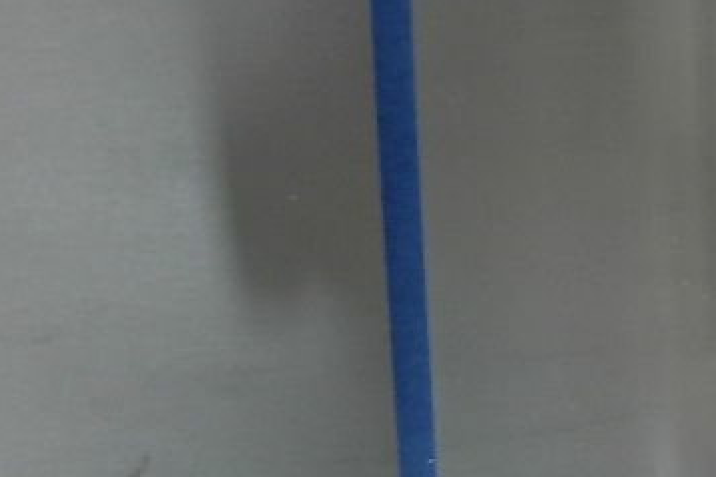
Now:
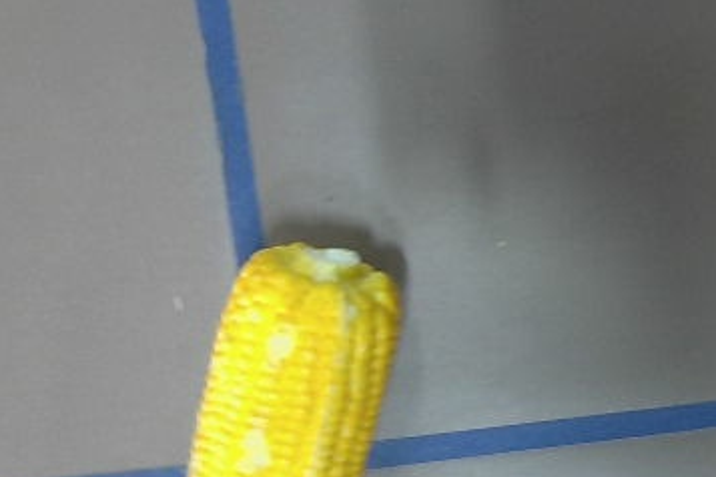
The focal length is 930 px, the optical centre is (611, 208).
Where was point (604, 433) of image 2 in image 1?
out of view
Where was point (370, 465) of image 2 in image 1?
out of view
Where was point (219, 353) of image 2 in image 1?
out of view
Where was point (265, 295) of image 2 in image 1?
out of view
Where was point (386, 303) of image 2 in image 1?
out of view
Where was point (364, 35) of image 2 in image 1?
out of view
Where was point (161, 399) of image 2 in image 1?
out of view
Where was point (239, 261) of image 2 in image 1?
out of view
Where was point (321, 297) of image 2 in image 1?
out of view
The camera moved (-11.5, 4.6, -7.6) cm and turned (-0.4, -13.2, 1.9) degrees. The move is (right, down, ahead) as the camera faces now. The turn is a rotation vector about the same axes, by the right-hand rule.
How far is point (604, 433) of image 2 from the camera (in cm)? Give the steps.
Match in image 1: out of view, so can't triangulate
Depth by eye: about 33.2 cm
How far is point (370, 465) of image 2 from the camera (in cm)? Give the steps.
Match in image 1: out of view, so can't triangulate
Depth by eye: about 32.5 cm
